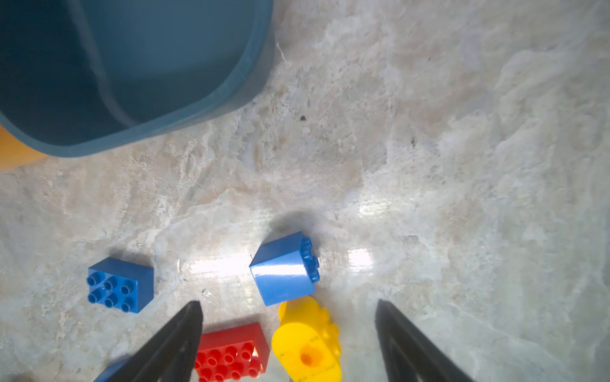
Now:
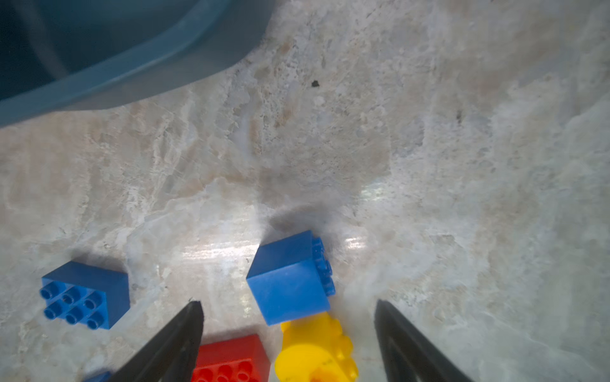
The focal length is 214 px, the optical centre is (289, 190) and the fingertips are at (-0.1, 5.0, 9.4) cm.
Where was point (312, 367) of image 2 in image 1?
[302, 343]
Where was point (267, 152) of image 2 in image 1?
[267, 169]
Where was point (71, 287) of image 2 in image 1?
[111, 276]
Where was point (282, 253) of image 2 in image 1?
[279, 249]
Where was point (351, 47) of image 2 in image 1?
[328, 92]
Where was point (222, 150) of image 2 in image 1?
[233, 167]
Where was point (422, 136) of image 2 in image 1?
[386, 156]
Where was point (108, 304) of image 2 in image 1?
[138, 291]
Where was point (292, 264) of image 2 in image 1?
[284, 254]
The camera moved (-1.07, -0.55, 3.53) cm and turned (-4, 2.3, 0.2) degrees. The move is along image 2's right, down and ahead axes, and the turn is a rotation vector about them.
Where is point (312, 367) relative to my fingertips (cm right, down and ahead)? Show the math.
Match in image 1: (302, 343)
Lens distortion: small
Corrected for the turn = (302, 343) rotated by (4, -2.3, -0.2) degrees = (293, 321)
Shift in y = 321 - 367 = -46 px
Pixels from centre = 321 - 190 = 131 px
Depth = (focal length * move down - pixels from centre * move ahead) / shift = (214 * (-0.55) - 131 * 3.53) / (-46) = (-117.7 - 462.43) / (-46) = -580.13 / (-46) = 12.6 cm
Right of the camera: about 1.4 cm
Down from the camera: about 9.7 cm
From the fingertips = (right, down, depth) - fingertips = (1.4, 9.7, 12.6) - (-0.1, 5.0, 9.4) = (1.5, 4.7, 3.2) cm
Would closing now pinch that exact spot? no
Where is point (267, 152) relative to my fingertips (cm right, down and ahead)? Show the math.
Match in image 1: (267, 169)
Lens distortion: small
Corrected for the turn = (267, 169) rotated by (4, -2.3, -0.2) degrees = (258, 154)
Shift in x = 258 - 267 = -9 px, too small to triangulate
Estimated depth: about 12.9 cm
Right of the camera = (x - centre x) * depth / focal length = (267 - 289) * 12.9 / 214 = -1.3 cm
Down from the camera = (y - centre y) * depth / focal length = (152 - 190) * 12.9 / 214 = -2.3 cm
From the fingertips = (right, down, depth) - fingertips = (-1.3, -2.3, 12.9) - (-0.1, 5.0, 9.4) = (-1.2, -7.3, 3.5) cm
Would closing now pinch that exact spot? no
